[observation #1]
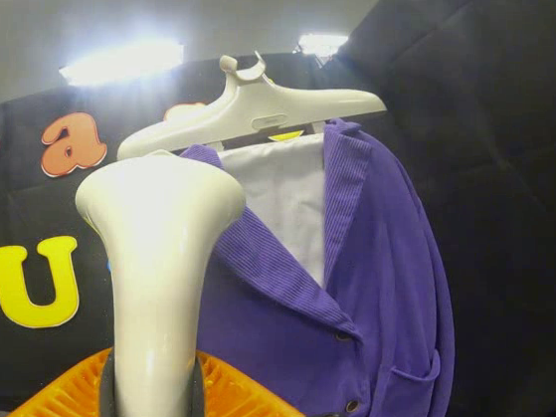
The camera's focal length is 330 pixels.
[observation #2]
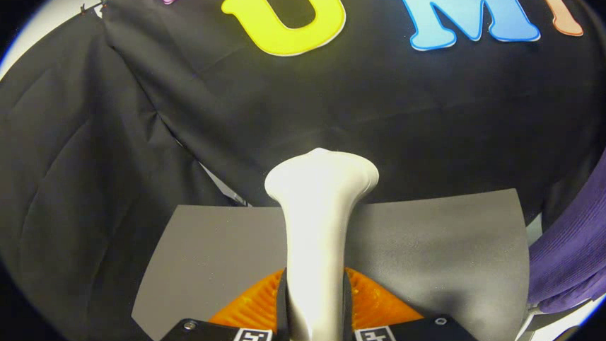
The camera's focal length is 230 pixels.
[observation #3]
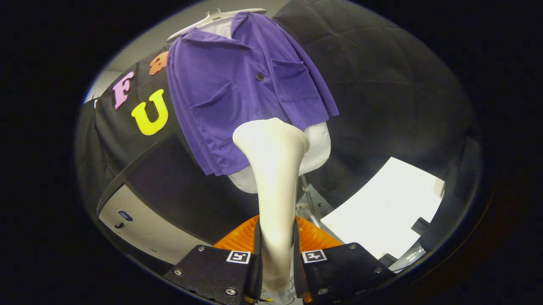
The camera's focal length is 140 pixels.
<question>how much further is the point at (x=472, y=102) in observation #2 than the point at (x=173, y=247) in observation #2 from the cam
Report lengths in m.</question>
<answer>0.129 metres</answer>
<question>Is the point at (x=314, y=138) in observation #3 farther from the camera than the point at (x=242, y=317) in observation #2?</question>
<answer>Yes</answer>
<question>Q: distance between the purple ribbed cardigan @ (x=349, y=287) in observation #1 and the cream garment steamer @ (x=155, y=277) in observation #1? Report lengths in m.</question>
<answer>0.272 metres</answer>
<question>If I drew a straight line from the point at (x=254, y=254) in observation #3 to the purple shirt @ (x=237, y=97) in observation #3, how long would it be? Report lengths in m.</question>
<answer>0.325 metres</answer>
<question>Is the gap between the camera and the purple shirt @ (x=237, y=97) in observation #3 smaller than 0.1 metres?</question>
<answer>No</answer>
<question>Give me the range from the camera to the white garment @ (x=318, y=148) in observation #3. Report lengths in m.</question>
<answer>0.341 metres</answer>
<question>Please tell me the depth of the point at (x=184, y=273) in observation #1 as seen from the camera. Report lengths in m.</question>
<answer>0.121 metres</answer>
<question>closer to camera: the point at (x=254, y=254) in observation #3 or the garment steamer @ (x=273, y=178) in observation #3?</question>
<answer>The point at (x=254, y=254) in observation #3</answer>
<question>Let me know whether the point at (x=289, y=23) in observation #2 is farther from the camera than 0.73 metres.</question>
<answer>No</answer>
